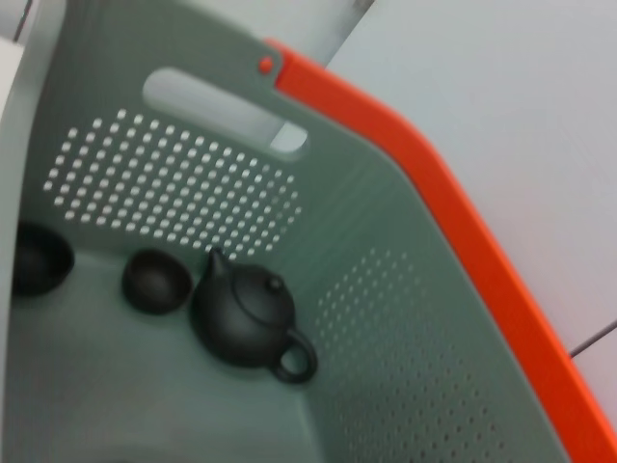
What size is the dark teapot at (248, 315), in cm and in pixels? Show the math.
True size ≈ 8.6 cm
Opposite edges: (195, 294), (307, 339)
Size in pixels = √((307 − 195)² + (339 − 294)²) = 121 px
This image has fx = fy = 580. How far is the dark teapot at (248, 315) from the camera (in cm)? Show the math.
Distance = focal length × true size / size in pixels = 580 × 8.6 / 121 = 41.2 cm
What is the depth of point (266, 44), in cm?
33.6
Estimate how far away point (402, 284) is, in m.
0.38
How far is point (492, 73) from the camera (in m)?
0.43
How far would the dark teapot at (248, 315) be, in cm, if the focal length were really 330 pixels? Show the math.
Distance = focal length × true size / size in pixels = 330 × 8.6 / 121 = 23.5 cm
